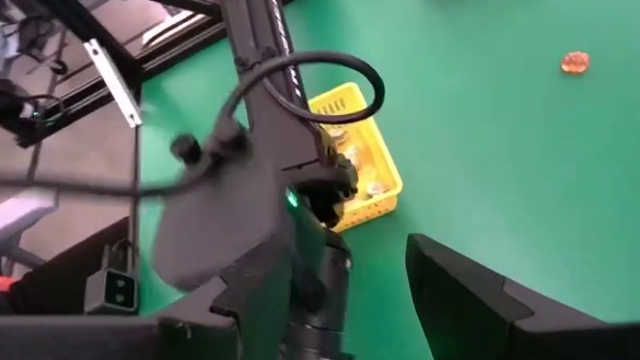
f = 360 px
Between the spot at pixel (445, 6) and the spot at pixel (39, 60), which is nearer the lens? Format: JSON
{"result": "spot at pixel (445, 6)"}
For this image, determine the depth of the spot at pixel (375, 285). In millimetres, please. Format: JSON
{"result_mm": 339}
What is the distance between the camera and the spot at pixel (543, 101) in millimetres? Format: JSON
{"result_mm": 376}
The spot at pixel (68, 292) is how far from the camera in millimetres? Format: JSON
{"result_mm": 705}
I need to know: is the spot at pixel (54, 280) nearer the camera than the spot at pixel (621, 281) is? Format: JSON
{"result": false}
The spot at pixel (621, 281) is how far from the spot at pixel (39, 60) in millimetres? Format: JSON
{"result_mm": 3631}
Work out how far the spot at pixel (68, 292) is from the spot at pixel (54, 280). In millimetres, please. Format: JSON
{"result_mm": 68}
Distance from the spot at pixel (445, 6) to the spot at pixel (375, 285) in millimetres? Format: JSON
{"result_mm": 396}
